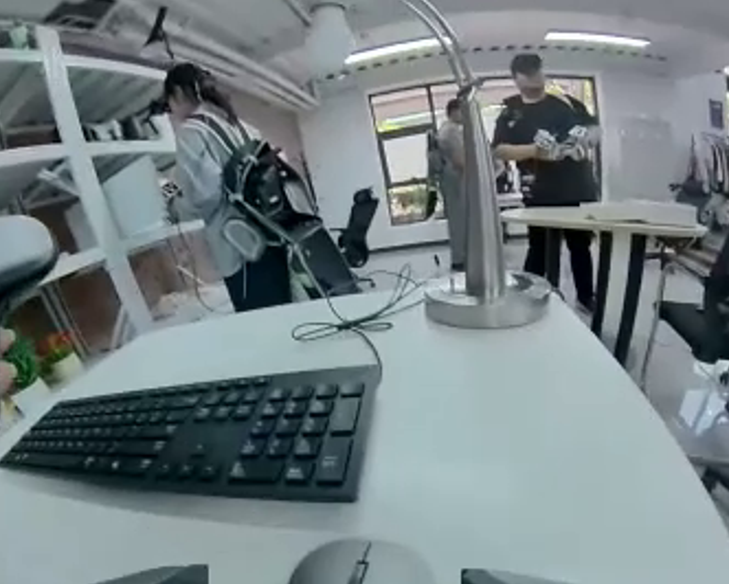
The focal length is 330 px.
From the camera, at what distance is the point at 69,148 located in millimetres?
985

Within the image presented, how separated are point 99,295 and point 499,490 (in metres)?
2.169

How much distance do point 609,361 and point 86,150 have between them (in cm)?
160.7

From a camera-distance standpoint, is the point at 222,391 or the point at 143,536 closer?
the point at 143,536

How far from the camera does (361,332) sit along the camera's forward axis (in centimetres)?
37.7

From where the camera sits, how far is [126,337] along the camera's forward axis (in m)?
1.262

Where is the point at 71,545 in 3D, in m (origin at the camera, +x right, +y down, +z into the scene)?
(-0.198, 0.153, 0.128)

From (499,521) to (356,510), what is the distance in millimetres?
73

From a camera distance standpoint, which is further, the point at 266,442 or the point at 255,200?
the point at 255,200

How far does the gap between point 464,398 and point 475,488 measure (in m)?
0.085

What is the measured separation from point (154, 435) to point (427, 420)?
0.214 metres

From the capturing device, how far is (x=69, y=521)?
148mm

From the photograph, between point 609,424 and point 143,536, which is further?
point 609,424

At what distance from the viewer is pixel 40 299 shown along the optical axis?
122.9 centimetres

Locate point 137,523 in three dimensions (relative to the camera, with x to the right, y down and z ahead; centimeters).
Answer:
(-14.5, 13.7, 14.6)

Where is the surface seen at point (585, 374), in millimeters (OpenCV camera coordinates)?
(175, 54, 237)

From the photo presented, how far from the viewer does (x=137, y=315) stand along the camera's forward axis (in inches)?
47.00

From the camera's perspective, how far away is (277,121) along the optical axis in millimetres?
4632

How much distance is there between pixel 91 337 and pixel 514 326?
6.625 ft

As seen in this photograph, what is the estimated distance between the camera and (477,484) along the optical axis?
15.3 cm

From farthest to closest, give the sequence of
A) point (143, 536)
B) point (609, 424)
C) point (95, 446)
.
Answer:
point (95, 446)
point (609, 424)
point (143, 536)

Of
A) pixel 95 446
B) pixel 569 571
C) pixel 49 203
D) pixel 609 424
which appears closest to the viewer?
pixel 569 571

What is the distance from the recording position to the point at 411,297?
1.557ft
